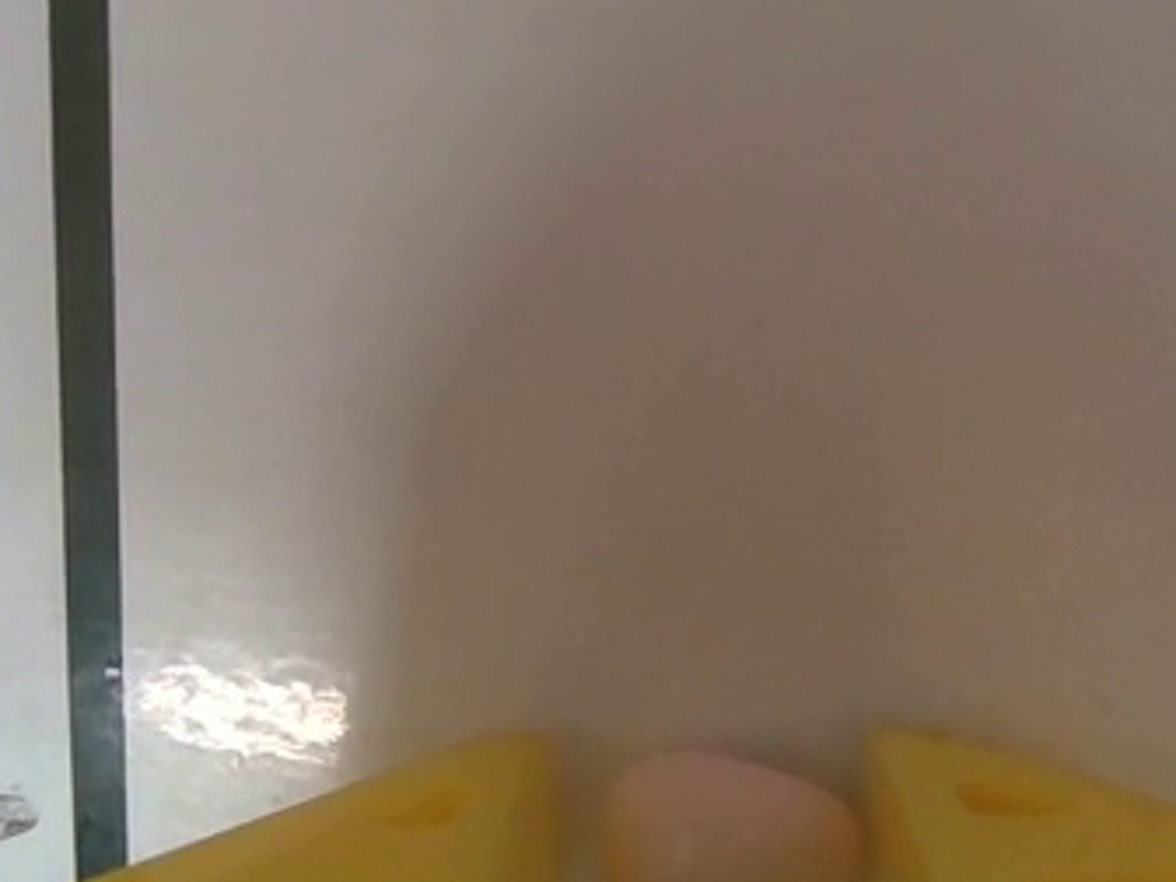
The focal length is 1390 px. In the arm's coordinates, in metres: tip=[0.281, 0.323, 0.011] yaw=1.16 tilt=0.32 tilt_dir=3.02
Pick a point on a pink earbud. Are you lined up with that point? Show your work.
Pink earbud: at (733, 852)
Where the gripper would land: (712, 801)
Gap right in the picture ≈ 0.002 m
Gap up in the picture ≈ -0.001 m
Picture right, in the arm's axes = (cos(yaw), sin(yaw)) = (cos(1.16), sin(1.16)) = (0.399, 0.917)
Picture up, in the arm's axes = (-sin(yaw), cos(yaw)) = (-0.917, 0.399)
Move = gap right × picture right + gap up × picture up = 0.002 × (0.399, 0.917) + (-0.001) × (-0.917, 0.399) = (0.002, 0.001) m
Target = tip + move = (0.281, 0.323) + (0.002, 0.001) = (0.283, 0.324) m
Distance to move = √(0.002² + 0.001²) = 0.002 m
Lined up (within 0.02 m)? 0.002 < 0.02, so yes
